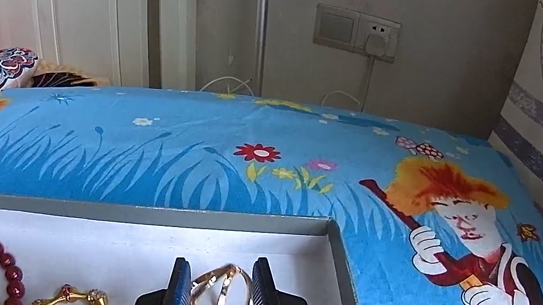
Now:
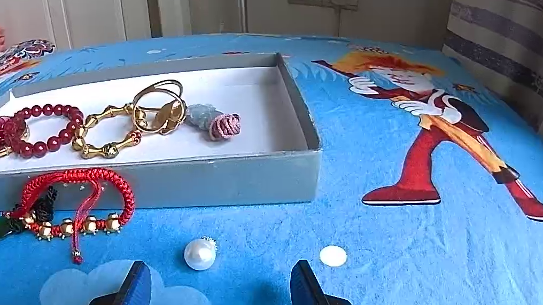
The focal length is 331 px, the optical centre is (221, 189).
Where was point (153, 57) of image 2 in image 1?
[140, 136]
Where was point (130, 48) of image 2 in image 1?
[115, 107]
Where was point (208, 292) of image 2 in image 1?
out of view
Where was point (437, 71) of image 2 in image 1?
[499, 198]
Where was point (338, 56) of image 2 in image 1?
[391, 171]
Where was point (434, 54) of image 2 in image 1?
[488, 154]
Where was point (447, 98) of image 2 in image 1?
[515, 266]
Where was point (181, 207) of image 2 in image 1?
out of view
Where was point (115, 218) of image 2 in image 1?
out of view
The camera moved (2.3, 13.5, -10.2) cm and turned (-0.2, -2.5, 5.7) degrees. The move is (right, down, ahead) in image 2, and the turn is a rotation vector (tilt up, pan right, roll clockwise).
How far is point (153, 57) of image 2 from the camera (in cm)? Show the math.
Match in image 1: (140, 136)
Lens distortion: too large to triangulate
Depth ≈ 42.4 cm
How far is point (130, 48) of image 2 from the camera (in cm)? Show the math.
Match in image 1: (115, 107)
Lens distortion: too large to triangulate
Depth ≈ 47.1 cm
